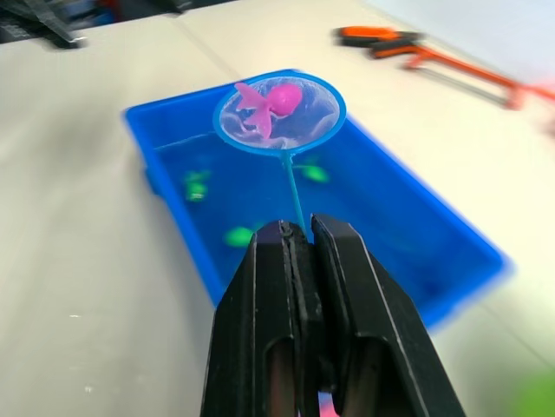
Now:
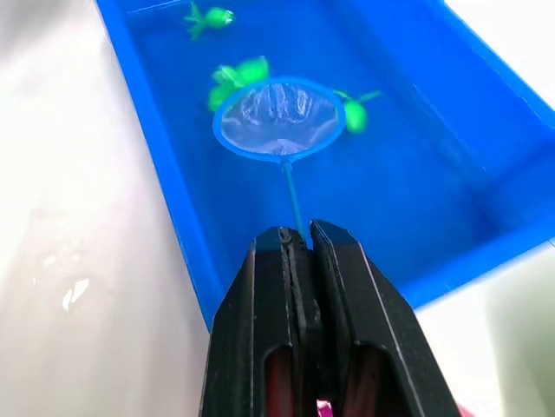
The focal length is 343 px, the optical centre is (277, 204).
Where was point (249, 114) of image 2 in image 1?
hidden
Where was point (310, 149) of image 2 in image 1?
moved
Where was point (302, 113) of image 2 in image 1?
hidden
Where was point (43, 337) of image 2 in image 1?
out of view
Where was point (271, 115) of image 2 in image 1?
hidden
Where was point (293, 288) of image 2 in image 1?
on the gripper
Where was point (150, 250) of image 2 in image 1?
[178, 359]
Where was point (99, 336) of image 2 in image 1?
out of view
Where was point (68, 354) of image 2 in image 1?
out of view
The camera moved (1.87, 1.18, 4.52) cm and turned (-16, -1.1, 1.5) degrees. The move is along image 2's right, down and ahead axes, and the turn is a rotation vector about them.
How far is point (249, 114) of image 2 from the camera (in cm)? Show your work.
In image 1: hidden, so can't triangulate
Depth ≈ 19.7 cm
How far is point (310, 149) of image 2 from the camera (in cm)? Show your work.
In image 1: it moved, so can't triangulate
Depth ≈ 18.8 cm
